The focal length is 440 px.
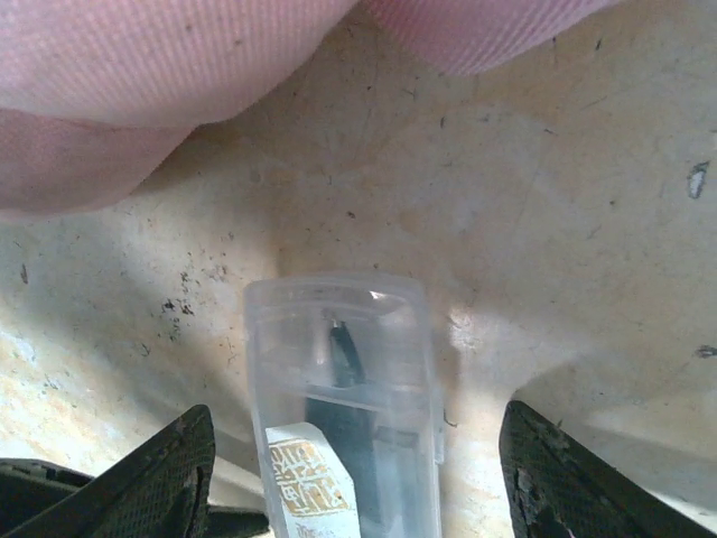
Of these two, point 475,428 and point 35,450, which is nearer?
point 475,428

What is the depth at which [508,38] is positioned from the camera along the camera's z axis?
55 mm

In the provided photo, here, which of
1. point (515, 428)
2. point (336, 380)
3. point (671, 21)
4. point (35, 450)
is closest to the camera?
point (671, 21)

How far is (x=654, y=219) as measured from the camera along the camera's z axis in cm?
6.9

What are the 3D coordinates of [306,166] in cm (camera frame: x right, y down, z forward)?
(-1.1, -2.1, 9.1)

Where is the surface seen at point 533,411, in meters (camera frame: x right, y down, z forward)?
(0.034, 0.028, 0.086)

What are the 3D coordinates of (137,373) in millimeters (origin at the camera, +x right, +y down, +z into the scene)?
(-74, 35, 145)

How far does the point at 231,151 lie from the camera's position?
97 mm

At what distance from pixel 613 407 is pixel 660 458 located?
13 millimetres

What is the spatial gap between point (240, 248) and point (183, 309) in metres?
0.032

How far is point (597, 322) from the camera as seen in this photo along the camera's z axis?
7.8cm

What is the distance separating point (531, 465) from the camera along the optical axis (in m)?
0.080

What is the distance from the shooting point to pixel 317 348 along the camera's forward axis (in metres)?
0.106

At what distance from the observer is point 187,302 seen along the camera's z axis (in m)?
0.121

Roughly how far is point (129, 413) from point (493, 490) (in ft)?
0.417

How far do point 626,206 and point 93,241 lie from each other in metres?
0.135

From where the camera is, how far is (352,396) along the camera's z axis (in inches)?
4.18

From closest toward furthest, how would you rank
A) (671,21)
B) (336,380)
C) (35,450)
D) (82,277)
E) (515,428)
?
(671,21), (515,428), (336,380), (82,277), (35,450)

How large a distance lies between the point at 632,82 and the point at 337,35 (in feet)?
0.159

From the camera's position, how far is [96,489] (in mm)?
64

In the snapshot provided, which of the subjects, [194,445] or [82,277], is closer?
[194,445]

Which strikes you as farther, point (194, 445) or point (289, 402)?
point (289, 402)

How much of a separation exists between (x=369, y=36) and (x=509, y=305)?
0.055 meters
